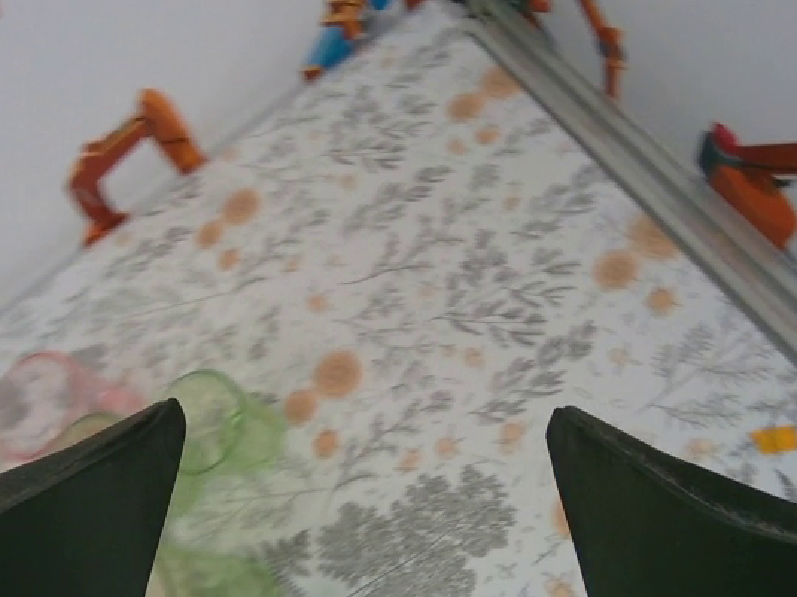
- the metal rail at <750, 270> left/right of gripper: right
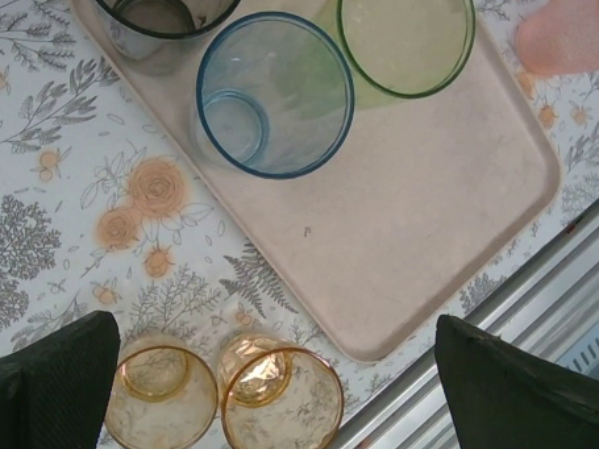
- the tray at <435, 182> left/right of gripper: right
